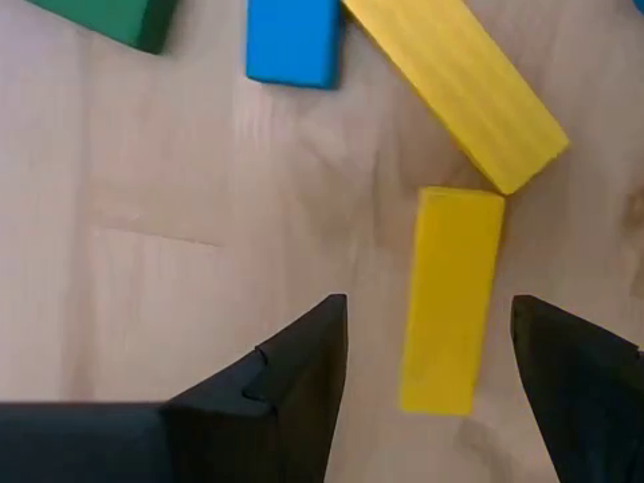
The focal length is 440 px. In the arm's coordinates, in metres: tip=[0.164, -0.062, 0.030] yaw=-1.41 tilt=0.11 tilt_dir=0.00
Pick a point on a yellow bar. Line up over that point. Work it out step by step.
Yellow bar: at (460, 213)
Where the gripper would land: (421, 292)
Gap right in the picture: about 0.012 m
Gap up in the picture: about 0.023 m
Picture right, in the arm's axes = (cos(yaw), sin(yaw)) = (cos(-1.41), sin(-1.41)) = (0.160, -0.987)
Picture up, in the arm's axes = (-sin(yaw), cos(yaw)) = (0.987, 0.160)
Move = gap right * picture right + gap up * picture up = 0.012 * (0.160, -0.987) + 0.023 * (0.987, 0.160) = (0.025, -0.008) m
New position = tip + move = (0.164, -0.062) + (0.025, -0.008) = (0.189, -0.070) m
Length of the move = sqrt(0.025^2 + (-0.008)^2) = 0.026 m
Lined up before the move (within 0.02 m)? 0.026 >= 0.02, so no
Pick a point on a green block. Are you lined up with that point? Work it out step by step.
Green block: at (133, 20)
Where the gripper would land: (421, 292)
Gap right in the picture: about -0.081 m
Gap up in the picture: about 0.077 m
Picture right, in the arm's axes = (cos(yaw), sin(yaw)) = (cos(-1.41), sin(-1.41)) = (0.160, -0.987)
Picture up, in the arm's axes = (-sin(yaw), cos(yaw)) = (0.987, 0.160)
Move = gap right * picture right + gap up * picture up = -0.081 * (0.160, -0.987) + 0.077 * (0.987, 0.160) = (0.063, 0.092) m
New position = tip + move = (0.164, -0.062) + (0.063, 0.092) = (0.227, 0.030) m
Length of the move = sqrt(0.063^2 + 0.092^2) = 0.112 m
Lined up (within 0.02 m)? 0.112 >= 0.02, so no
